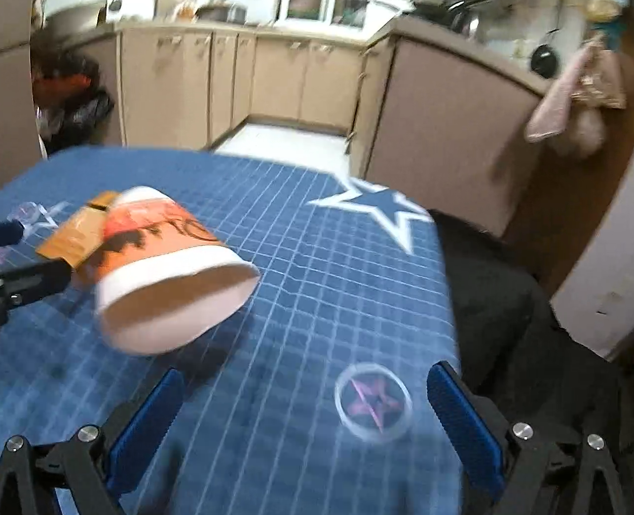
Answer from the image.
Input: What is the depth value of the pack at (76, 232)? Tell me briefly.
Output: 6.3 in, roughly.
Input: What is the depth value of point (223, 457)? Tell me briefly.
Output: 4.1 in, roughly.
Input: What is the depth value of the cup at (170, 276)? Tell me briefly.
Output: 4.6 in, roughly.
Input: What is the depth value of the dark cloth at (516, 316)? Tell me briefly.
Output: 19.1 in, roughly.
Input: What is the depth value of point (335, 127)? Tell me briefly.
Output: 84.8 in, roughly.
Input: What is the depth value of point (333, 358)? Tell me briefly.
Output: 6.0 in, roughly.
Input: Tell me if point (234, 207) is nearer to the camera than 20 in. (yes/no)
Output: yes
